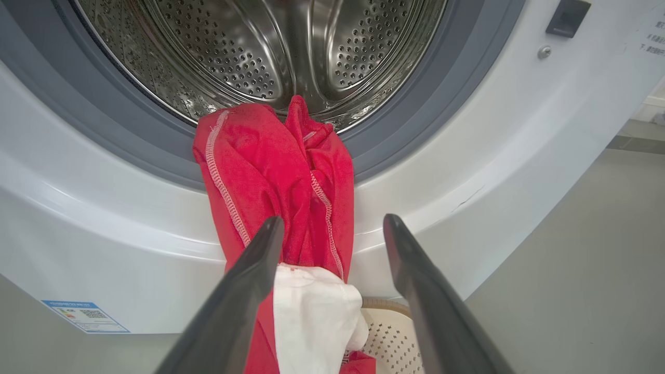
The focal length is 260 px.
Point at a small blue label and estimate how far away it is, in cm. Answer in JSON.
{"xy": [86, 316], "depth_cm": 33.1}
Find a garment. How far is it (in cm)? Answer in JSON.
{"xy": [276, 164], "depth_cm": 19.8}
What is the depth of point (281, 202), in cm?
19.9
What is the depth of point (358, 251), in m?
0.270
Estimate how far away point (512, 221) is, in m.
0.253
